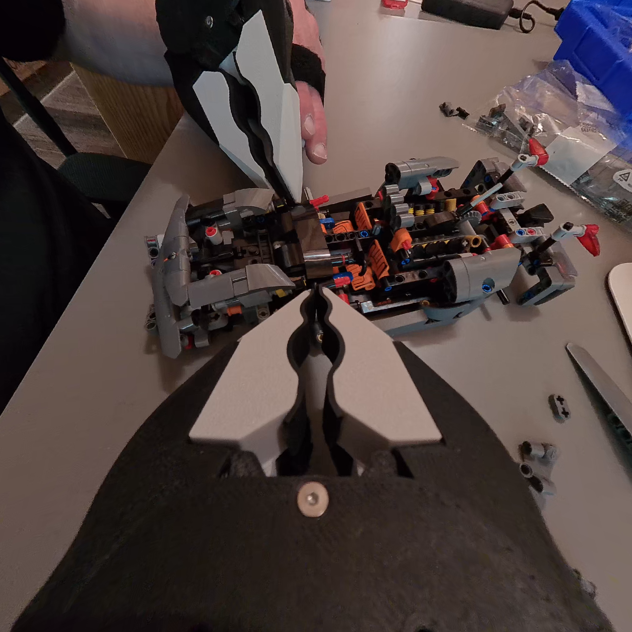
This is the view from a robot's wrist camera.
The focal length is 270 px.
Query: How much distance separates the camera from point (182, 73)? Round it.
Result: 0.18m
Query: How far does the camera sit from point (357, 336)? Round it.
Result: 0.10m
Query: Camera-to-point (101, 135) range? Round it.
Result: 1.35m
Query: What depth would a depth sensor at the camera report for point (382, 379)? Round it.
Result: 0.08m
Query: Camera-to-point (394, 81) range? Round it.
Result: 0.32m
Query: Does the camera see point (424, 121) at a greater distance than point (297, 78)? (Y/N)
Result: Y
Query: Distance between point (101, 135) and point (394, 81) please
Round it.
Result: 1.70m
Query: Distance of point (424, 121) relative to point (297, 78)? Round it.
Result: 0.18m
